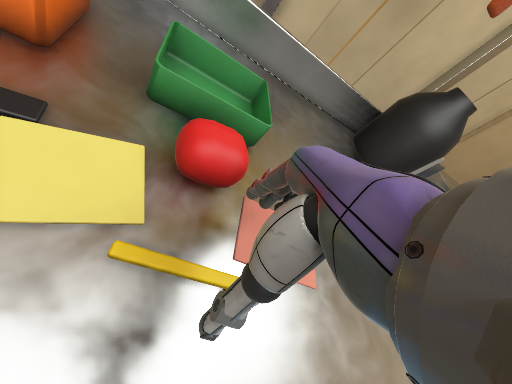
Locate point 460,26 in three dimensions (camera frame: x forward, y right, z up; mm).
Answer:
(841, 777, 629)

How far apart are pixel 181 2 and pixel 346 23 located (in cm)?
68.0

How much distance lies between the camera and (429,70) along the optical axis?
0.98 m

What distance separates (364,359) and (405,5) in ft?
3.54

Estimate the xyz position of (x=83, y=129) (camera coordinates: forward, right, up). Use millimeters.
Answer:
(205, -160, 58)

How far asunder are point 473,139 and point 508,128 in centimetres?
13.5

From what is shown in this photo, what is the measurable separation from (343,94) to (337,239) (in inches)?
24.23

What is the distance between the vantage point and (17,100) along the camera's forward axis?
181mm

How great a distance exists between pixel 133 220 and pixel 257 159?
7.78 inches

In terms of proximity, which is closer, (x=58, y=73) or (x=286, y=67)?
(x=58, y=73)

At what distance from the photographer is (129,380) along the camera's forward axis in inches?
5.62

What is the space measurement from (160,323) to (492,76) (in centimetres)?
155.7

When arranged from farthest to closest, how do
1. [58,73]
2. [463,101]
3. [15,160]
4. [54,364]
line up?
[463,101] > [58,73] > [15,160] > [54,364]

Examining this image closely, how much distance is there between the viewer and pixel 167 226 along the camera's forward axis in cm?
20.6

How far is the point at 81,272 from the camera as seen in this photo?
0.509 ft

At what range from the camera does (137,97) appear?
0.26 m

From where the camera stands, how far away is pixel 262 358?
0.648 ft

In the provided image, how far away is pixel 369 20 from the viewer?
32.08 inches

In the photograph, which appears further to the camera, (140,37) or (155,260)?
(140,37)

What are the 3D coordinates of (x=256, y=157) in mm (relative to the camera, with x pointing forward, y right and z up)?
(338, 1, 53)

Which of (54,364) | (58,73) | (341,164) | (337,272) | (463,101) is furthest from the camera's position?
(463,101)

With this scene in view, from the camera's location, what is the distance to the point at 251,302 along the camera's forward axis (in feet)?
0.37

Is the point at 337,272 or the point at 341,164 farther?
the point at 341,164
